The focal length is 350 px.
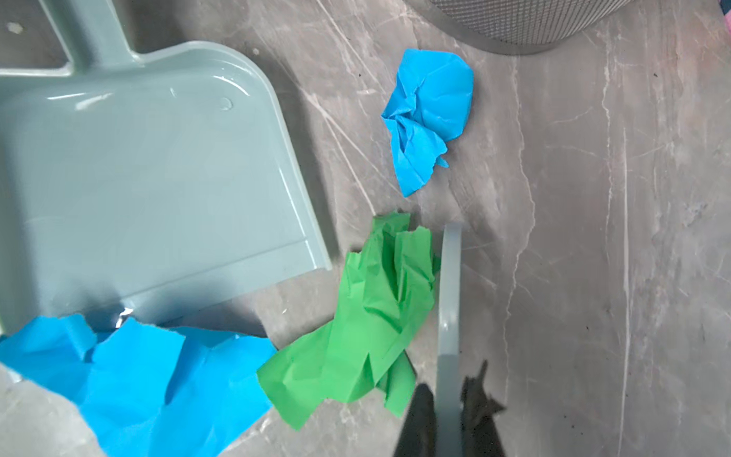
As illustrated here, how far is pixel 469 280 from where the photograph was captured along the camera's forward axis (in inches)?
8.70

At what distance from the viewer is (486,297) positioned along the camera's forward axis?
224mm

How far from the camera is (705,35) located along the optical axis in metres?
0.254

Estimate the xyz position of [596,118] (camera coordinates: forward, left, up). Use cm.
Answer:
(23.6, -17.7, 7.9)

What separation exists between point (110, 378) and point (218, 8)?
0.169 m

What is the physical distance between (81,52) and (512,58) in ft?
0.738

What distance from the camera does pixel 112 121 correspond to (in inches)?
7.45

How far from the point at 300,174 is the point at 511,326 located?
0.530 ft

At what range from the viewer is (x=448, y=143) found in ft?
0.711

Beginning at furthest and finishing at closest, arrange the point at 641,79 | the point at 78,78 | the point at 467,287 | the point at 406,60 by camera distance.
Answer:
1. the point at 641,79
2. the point at 467,287
3. the point at 406,60
4. the point at 78,78

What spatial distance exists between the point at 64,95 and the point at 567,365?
317 mm

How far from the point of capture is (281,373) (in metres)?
0.185

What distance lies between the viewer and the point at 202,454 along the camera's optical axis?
18.9 centimetres

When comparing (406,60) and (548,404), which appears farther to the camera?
(548,404)

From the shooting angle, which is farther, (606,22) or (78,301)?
(606,22)

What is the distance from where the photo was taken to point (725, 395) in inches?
10.50

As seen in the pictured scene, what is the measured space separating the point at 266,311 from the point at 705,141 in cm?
37.3

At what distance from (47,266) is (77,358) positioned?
40mm

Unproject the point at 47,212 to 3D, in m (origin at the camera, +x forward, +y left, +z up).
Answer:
(0.187, 0.134, 0.008)

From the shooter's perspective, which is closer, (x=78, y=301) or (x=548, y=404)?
(x=78, y=301)

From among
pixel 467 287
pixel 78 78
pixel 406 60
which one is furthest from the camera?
pixel 467 287

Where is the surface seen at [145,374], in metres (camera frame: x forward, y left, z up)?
(0.181, 0.091, -0.058)

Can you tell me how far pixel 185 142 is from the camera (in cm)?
19.4
